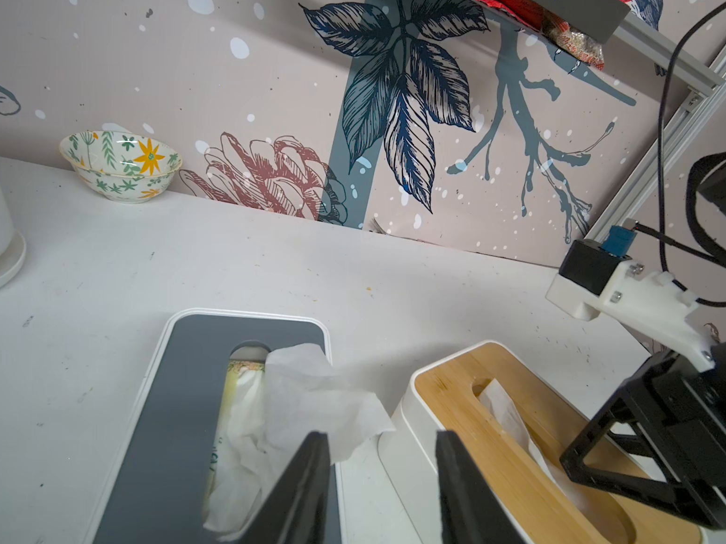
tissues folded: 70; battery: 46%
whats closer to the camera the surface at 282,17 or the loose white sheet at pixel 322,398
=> the loose white sheet at pixel 322,398
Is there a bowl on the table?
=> Yes, there is a patterned bowl on the table.
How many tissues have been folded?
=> 70 tissues have been folded.
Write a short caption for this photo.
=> Two tissue boxes and a patterned bowl sit on a white table by a wall with botanical wallpaper, with robot grippers in view.
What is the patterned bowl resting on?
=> The white table
